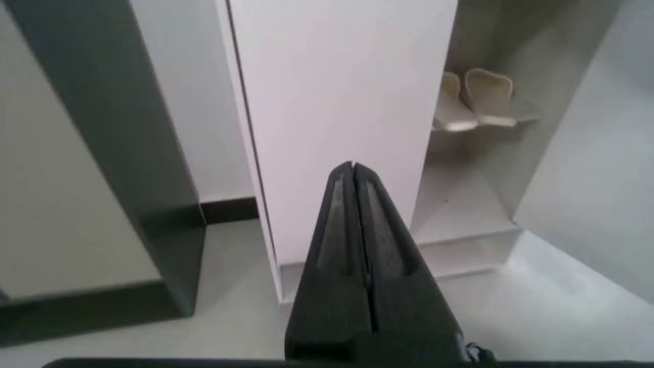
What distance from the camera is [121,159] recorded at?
40.2 cm

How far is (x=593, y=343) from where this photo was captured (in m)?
0.551

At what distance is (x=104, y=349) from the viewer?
1.793 ft

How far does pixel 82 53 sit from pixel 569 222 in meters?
0.665

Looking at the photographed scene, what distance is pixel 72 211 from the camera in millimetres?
400

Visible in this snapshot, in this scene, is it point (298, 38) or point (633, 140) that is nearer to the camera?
point (298, 38)

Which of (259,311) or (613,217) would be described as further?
(259,311)

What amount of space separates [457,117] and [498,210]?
9.03 inches

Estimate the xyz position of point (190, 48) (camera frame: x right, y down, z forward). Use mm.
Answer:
(-216, -223, 532)

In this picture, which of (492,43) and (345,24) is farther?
(492,43)

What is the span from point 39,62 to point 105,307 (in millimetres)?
425

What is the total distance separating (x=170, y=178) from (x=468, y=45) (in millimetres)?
572

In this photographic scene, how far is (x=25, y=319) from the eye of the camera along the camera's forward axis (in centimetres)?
54.4

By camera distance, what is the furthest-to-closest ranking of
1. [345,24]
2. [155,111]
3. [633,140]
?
[155,111] → [633,140] → [345,24]

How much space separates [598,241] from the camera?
0.473 metres

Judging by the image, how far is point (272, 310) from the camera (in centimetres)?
59.8

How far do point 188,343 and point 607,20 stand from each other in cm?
73.6

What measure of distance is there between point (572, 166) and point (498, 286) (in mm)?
273

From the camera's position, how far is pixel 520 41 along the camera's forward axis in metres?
0.523

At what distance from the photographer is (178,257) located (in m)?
0.556

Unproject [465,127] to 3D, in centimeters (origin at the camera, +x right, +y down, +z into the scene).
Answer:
(19.1, -8.3, 45.6)

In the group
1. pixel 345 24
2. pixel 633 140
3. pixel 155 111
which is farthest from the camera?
pixel 155 111

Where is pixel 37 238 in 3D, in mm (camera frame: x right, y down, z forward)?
(-364, 64, 419)
